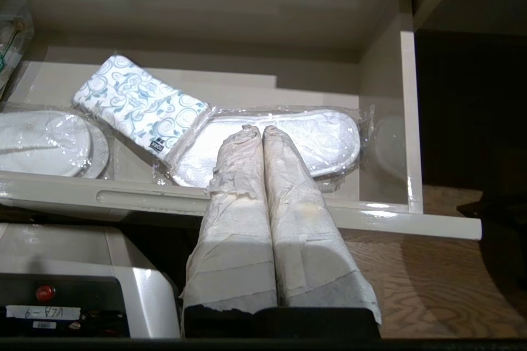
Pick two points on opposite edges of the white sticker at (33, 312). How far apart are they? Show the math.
Actual size ≈ 12.6 cm
Endpoints: (6, 311), (79, 314)
Apparent size = √((79 − 6)² + (314 − 311)²) = 73 px
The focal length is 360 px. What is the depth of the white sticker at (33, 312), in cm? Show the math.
Depth = focal length × actual size / apparent size = 360 × 12.6 / 73 = 62.1 cm
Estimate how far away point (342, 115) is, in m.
0.498
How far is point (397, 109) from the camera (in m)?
0.405
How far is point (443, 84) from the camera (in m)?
0.988
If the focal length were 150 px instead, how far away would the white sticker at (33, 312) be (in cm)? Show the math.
Depth = focal length × actual size / apparent size = 150 × 12.6 / 73 = 25.9 cm
